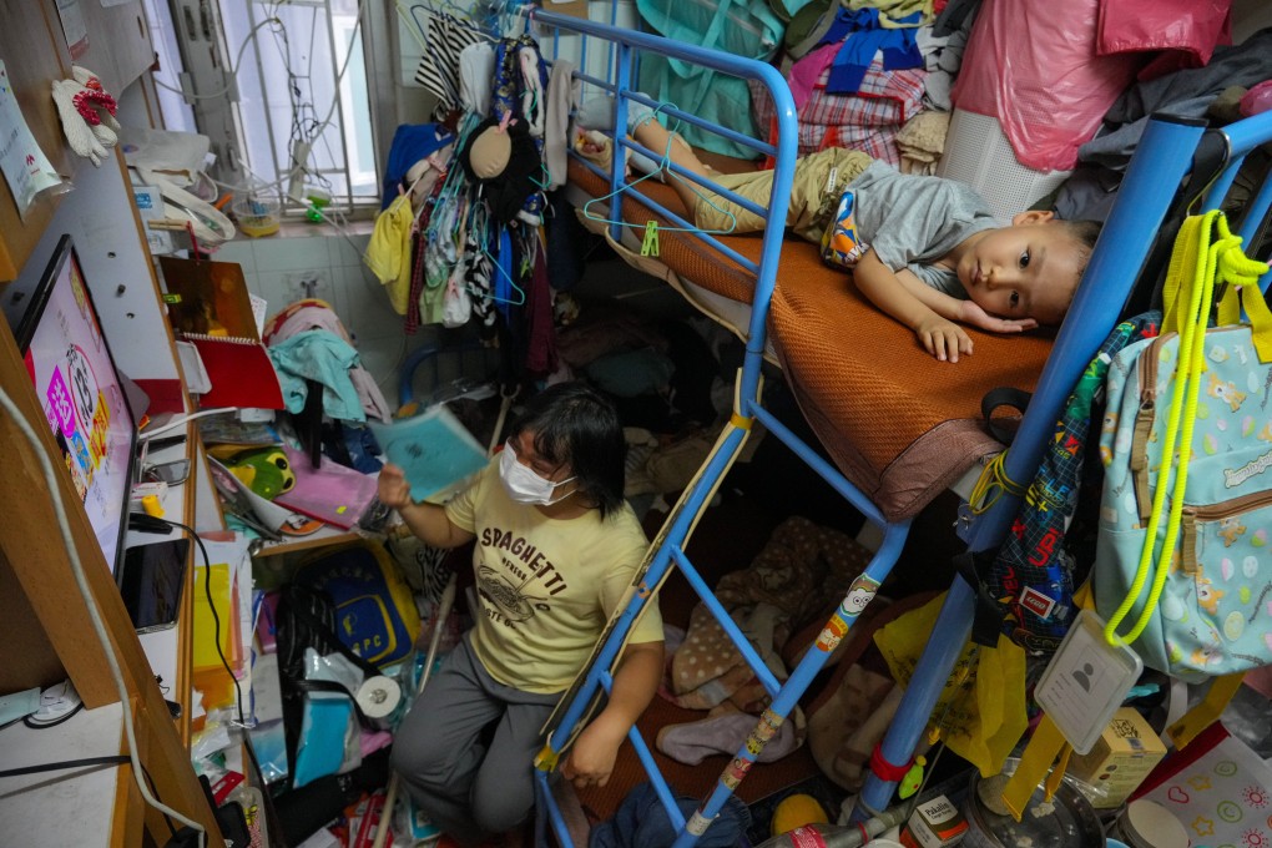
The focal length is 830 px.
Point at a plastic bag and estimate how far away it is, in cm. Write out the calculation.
Location: (967, 689)
Endpoints: (901, 616), (1015, 742)
Span in pixels = sqrt((1015 - 901)^2 + (742 - 616)^2) = 170 px
True span ≈ 21.2 cm
Distance from the camera = focal length * true span / span in pixels = 830 * 21.2 / 170 = 103.5 cm
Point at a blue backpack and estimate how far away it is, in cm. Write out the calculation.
Location: (366, 600)
Endpoints: (327, 548), (405, 655)
Span in pixels = sqrt((405 - 327)^2 + (655 - 548)^2) = 132 px
True span ≈ 29.8 cm
Distance from the camera = focal length * true span / span in pixels = 830 * 29.8 / 132 = 187.4 cm
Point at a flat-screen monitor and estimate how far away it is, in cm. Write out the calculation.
Location: (80, 395)
Endpoints: (57, 243), (116, 574)
Span in pixels = sqrt((116 - 57)^2 + (574 - 243)^2) = 336 px
True span ≈ 41.5 cm
Distance from the camera = focal length * true span / span in pixels = 830 * 41.5 / 336 = 102.5 cm
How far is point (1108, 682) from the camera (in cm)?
76.4
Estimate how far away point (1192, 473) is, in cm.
75.2
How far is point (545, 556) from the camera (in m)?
1.30
